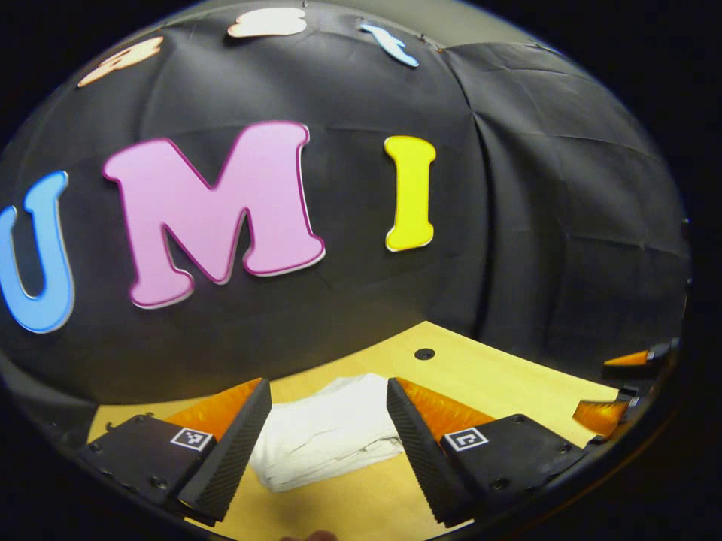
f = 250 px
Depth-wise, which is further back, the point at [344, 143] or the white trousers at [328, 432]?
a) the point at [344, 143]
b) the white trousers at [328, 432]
a

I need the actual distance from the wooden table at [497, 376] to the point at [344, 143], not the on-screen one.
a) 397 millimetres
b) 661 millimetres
b

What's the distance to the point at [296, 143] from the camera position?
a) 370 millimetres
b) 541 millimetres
a

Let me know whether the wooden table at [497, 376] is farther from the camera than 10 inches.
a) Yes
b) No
a

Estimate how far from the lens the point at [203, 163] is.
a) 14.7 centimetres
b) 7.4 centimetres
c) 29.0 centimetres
c

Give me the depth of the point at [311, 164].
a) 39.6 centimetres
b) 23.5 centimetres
a

